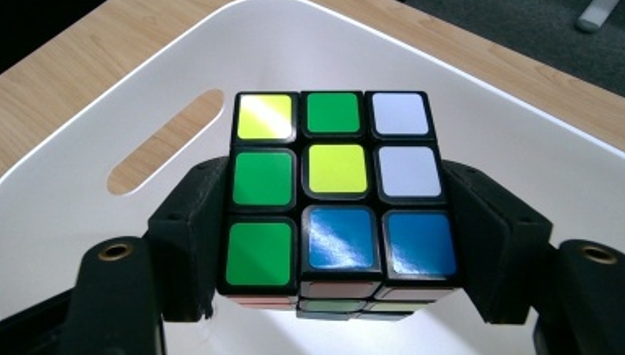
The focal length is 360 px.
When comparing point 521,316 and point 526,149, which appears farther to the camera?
point 526,149

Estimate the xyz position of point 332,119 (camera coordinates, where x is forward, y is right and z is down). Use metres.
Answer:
(0.100, 0.006, -0.016)

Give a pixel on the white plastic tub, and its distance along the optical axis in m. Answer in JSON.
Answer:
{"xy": [480, 100], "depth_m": 0.149}

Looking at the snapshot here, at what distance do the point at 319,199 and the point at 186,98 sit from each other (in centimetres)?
13.2

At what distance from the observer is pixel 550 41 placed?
1170 mm

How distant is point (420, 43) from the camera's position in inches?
13.93

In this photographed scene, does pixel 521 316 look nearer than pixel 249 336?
Yes

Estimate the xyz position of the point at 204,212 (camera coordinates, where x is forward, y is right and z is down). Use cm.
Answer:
(7.3, -2.3, 0.7)

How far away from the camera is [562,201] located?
6.16 inches

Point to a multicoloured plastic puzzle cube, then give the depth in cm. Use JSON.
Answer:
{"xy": [337, 192], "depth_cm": 9.0}

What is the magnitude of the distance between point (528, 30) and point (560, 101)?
110.5 cm

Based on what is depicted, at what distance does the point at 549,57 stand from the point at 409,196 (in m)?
1.343

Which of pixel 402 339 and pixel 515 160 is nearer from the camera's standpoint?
pixel 515 160

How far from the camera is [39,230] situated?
15.7 cm

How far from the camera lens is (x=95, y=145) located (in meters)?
0.162

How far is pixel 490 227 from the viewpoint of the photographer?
7.3 cm

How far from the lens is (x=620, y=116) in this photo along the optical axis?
305 mm

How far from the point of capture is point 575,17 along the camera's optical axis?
121.1cm

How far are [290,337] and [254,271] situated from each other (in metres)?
0.178
